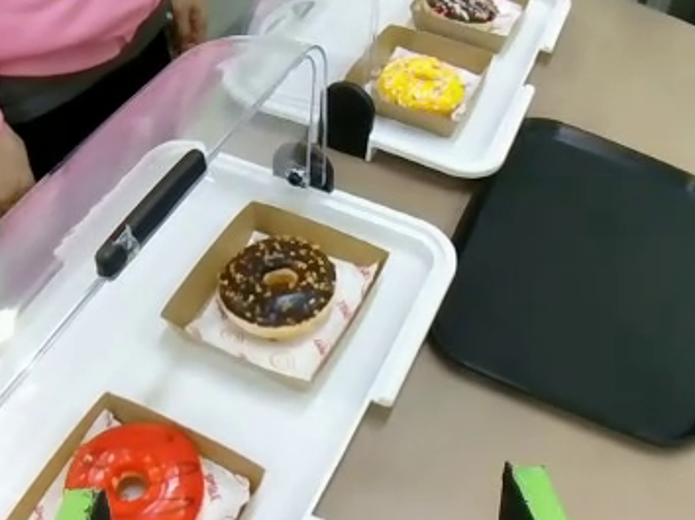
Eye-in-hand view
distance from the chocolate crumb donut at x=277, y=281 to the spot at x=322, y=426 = 0.12 m.
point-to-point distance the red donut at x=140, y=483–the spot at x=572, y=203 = 0.48 m.
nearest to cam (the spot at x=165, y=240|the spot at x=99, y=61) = The spot at x=165, y=240.
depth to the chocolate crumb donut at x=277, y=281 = 0.55 m.
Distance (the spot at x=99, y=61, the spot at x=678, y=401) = 0.66 m.
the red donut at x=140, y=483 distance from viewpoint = 0.43 m.
